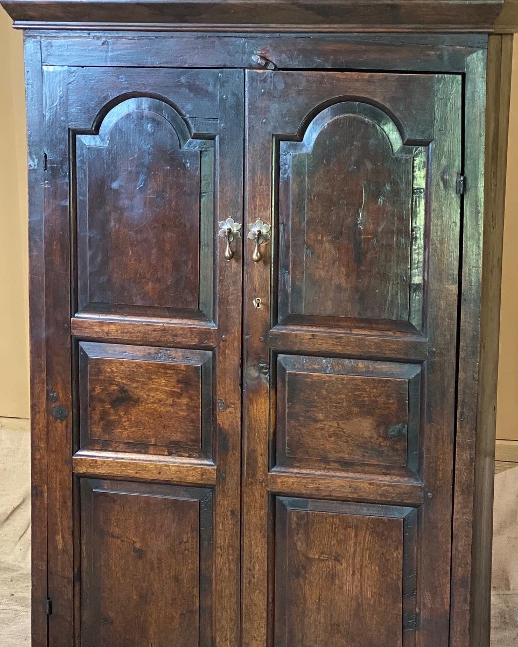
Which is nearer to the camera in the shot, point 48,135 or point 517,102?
point 48,135

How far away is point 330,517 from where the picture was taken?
224cm

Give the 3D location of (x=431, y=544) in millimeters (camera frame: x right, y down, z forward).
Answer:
(346, 444, 2201)

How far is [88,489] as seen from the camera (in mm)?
2367

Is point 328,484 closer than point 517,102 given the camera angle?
Yes

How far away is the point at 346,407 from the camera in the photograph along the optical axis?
2197 mm

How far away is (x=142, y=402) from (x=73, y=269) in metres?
0.32

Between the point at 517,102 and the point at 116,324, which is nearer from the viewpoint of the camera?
the point at 116,324

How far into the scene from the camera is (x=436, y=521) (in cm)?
219

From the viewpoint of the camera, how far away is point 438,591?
2214 millimetres

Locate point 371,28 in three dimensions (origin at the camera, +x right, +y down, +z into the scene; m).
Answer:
(0.21, -0.55, 2.01)

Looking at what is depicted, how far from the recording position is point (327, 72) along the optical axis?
6.80ft

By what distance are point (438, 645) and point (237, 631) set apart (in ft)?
1.39

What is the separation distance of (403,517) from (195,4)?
1.10 meters

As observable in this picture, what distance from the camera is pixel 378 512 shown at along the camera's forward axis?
7.29ft

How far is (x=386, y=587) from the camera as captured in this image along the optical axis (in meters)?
2.24

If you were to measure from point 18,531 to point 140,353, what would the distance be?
1431mm

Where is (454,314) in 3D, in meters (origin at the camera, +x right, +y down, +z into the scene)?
(0.38, -0.02, 2.10)

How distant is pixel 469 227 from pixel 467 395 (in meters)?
0.33

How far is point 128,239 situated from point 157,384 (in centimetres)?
31

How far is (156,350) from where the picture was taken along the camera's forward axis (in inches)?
89.3
